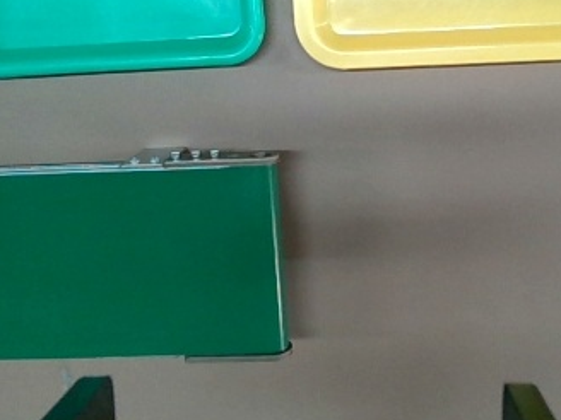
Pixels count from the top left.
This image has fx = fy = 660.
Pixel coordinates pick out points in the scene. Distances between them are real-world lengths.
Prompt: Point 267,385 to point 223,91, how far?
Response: ~26.6 cm

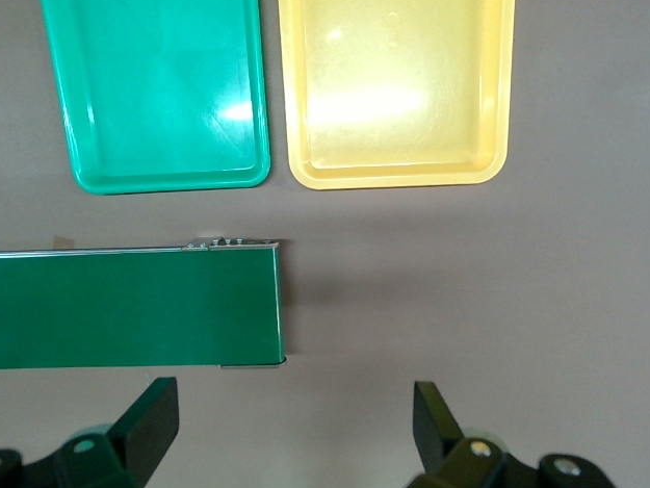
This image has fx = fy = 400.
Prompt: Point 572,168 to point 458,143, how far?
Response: ~15.1 cm

